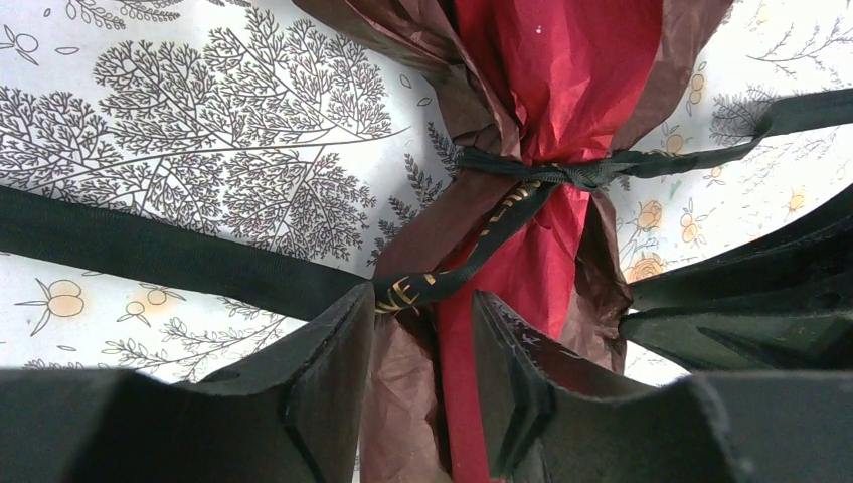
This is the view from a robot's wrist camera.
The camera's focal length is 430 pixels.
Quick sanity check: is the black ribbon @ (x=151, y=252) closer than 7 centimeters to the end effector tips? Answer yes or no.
No.
